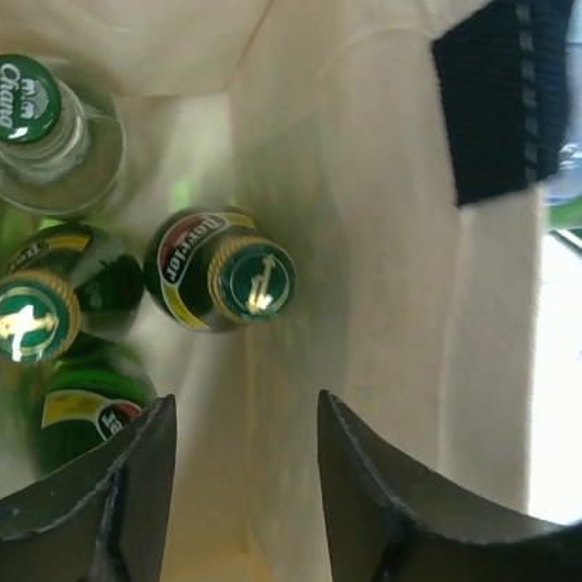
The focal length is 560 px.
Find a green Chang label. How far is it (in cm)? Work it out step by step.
Location: (14, 95)
Endpoints: (15, 55), (15, 143)
Span in the image = 143 - 55 = 88 px
Real span ≈ 2.6 cm
Distance = focal length × real span / span in the image = 560 × 2.6 / 88 = 16.5 cm
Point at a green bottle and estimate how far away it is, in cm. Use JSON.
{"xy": [68, 293], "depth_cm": 16.9}
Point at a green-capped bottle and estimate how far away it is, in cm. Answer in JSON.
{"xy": [93, 394], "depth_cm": 25.0}
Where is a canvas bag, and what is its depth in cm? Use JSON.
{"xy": [291, 109], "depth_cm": 22.7}
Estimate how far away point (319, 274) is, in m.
0.230
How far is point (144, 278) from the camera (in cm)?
28.4
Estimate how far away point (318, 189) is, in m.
0.216
